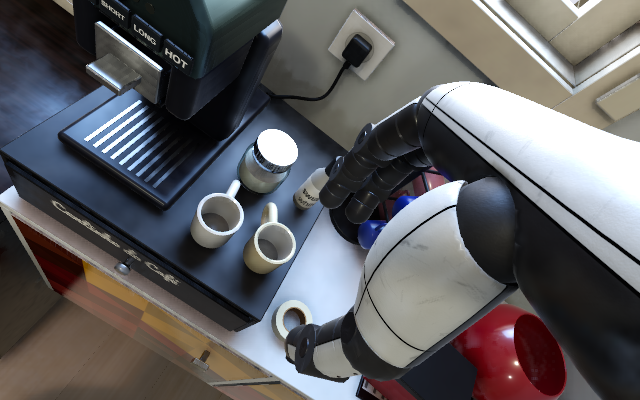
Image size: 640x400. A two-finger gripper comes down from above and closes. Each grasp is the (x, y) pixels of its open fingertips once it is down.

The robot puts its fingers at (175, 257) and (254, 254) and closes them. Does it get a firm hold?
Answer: No

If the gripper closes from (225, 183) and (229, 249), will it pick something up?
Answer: Yes

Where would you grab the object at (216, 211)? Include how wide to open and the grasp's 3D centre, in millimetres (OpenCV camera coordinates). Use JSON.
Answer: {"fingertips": [[176, 223], [247, 215]], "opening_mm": 85, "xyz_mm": [-127, 23, 413]}

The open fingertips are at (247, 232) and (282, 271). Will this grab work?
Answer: Yes

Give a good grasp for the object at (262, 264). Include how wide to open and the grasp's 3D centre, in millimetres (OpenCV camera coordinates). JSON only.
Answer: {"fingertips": [[245, 227], [293, 264]], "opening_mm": 76, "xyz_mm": [-63, 58, 432]}

